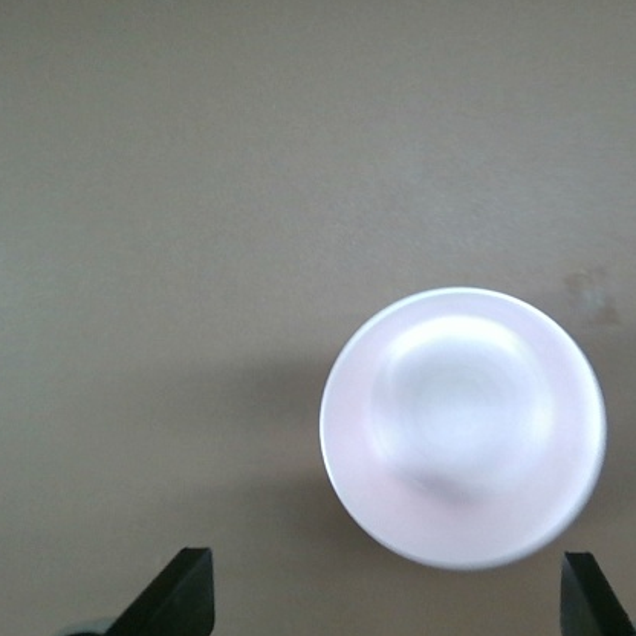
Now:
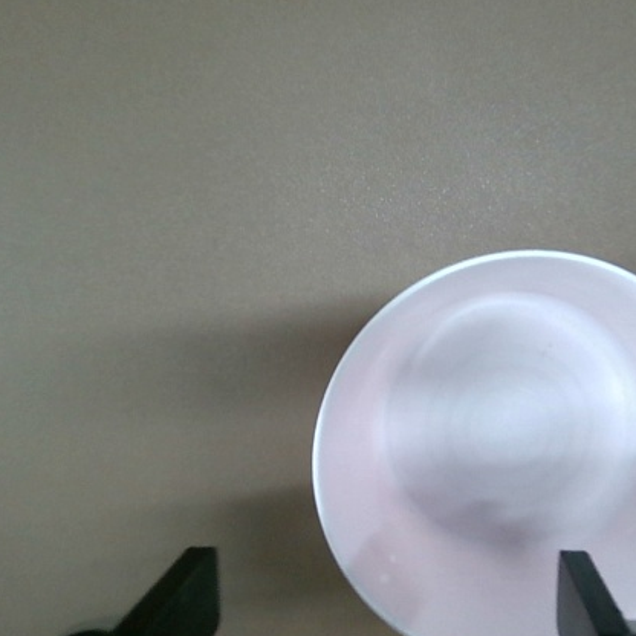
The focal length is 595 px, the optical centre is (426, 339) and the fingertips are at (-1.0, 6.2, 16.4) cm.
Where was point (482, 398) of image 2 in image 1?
[439, 393]
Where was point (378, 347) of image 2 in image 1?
[363, 357]
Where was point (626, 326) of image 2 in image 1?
[535, 339]
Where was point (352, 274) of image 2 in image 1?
[352, 299]
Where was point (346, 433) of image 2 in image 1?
[343, 419]
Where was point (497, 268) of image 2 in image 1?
[448, 298]
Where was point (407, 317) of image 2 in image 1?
[383, 333]
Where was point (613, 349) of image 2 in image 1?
[530, 356]
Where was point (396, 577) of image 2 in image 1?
[390, 523]
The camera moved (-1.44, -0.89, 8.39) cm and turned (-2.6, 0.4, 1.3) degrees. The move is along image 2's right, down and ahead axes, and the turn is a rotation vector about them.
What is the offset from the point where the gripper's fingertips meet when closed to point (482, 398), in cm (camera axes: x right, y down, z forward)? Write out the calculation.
In image 1: (439, 393)
Lens distortion: small
With the camera's turn undone = (439, 393) rotated by (2.6, -0.4, -1.3) degrees = (436, 366)
Disparity in x = 436 − 482 = -46 px
Pixels from centre = 436 − 426 = 10 px
Depth = (focal length × move right − pixels from centre × move ahead) ÷ disparity = (595 × (-1.44) − 10 × 8.39) ÷ (-46) = (-856.8 − 83.9) ÷ (-46) = -940.7 ÷ (-46) = 20.4 cm
Right of the camera = (x − centre x) × depth ÷ focal length = (482 − 426) × 20.4 ÷ 595 = 1.9 cm
Down from the camera = (y − centre y) × depth ÷ focal length = (398 − 339) × 20.4 ÷ 595 = 2.0 cm
From the fingertips = (right, down, depth) − fingertips = (1.9, 2.0, 20.4) − (-1.0, 6.2, 16.4) = (2.9, -4.2, 4.0) cm
If I closed now, would that point be between the fingertips? no
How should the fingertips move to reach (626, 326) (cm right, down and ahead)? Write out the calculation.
In image 1: (535, 339)
Lens distortion: small
With the camera's turn undone = (535, 339) rotated by (2.6, -0.4, -1.3) degrees = (530, 310)
Disparity in x = 530 − 626 = -96 px
Pixels from centre = 530 − 426 = 104 px
Depth = (focal length × move right − pixels from centre × move ahead) ÷ disparity = (595 × (-1.44) − 104 × 8.39) ÷ (-96) = (-856.8 − 872.56) ÷ (-96) = -1729.36 ÷ (-96) = 18.0 cm
Right of the camera = (x − centre x) × depth ÷ focal length = (626 − 426) × 18.0 ÷ 595 = 6.1 cm
Down from the camera = (y − centre y) × depth ÷ focal length = (326 − 339) × 18.0 ÷ 595 = -0.4 cm
From the fingertips = (right, down, depth) − fingertips = (6.1, -0.4, 18.0) − (-1.0, 6.2, 16.4) = (7.1, -6.6, 1.6) cm
If I closed now, would that point be between the fingertips? no
